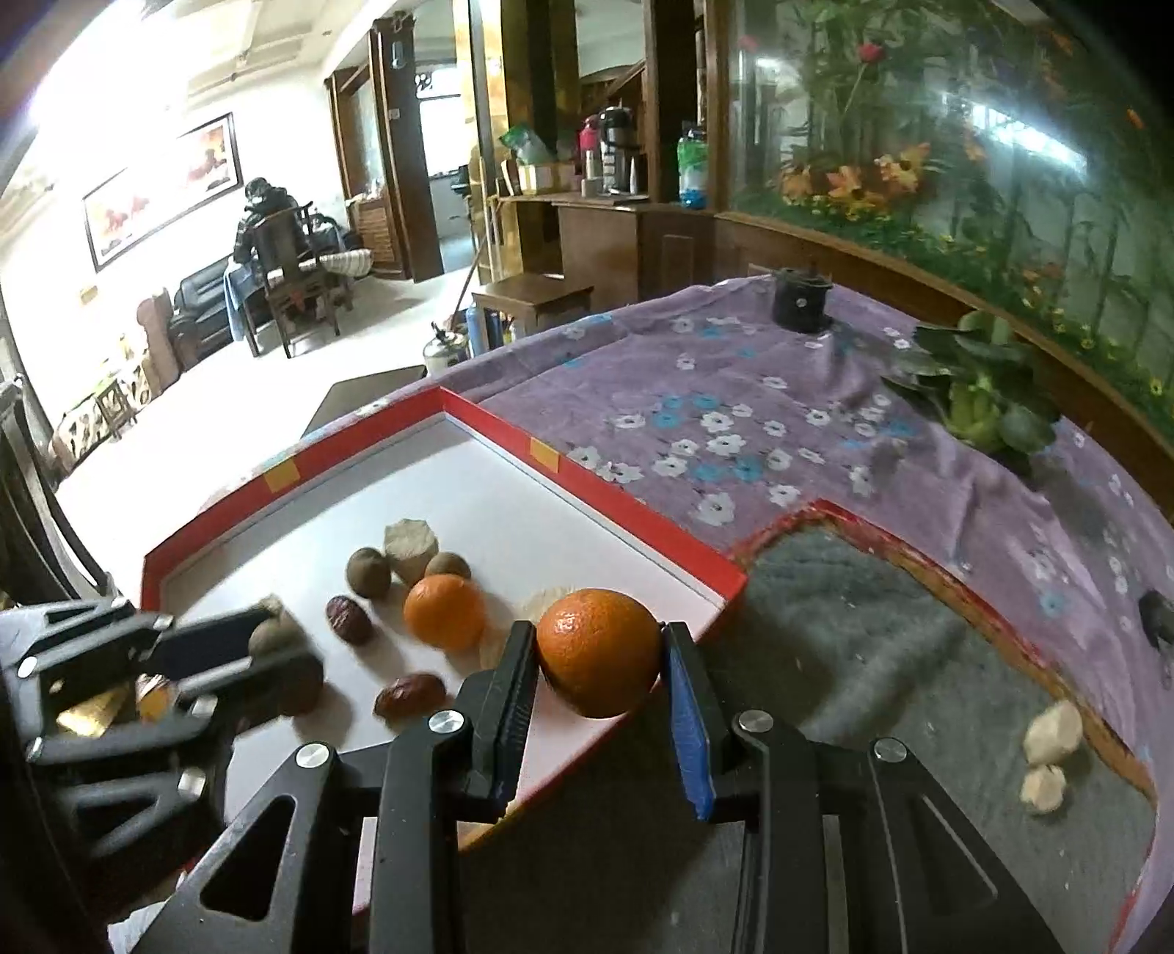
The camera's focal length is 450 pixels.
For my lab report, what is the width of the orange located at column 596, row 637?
30 millimeters
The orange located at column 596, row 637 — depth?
105 millimeters
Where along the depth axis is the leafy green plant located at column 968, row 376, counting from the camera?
264 millimeters
